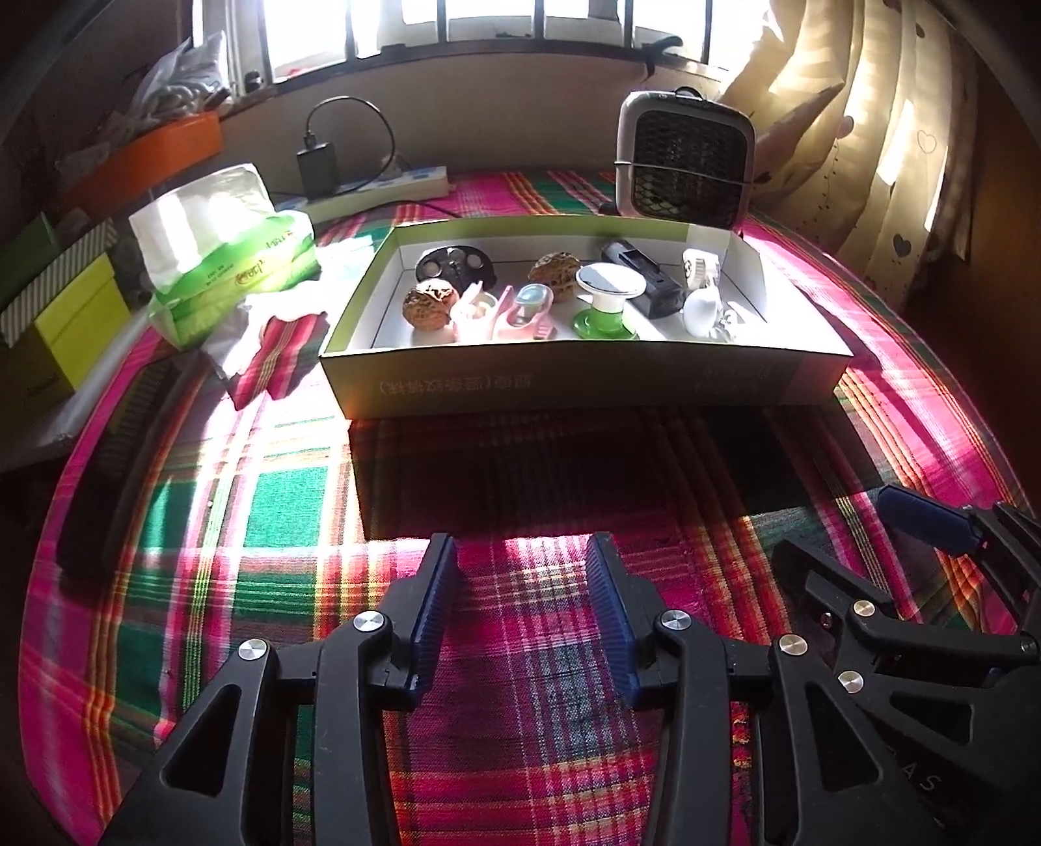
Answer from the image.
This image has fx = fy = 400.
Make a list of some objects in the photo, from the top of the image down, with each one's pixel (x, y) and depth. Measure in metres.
small space heater: [683, 156], 0.242 m
black power adapter: [317, 164], 0.337 m
white power strip: [422, 184], 0.367 m
green tissue pack: [278, 253], 0.228 m
black round object: [461, 267], 0.216 m
green and white toy: [609, 286], 0.171 m
pink plastic toy: [525, 315], 0.179 m
pink plastic toy: [473, 317], 0.184 m
shallow cardboard box: [375, 364], 0.139 m

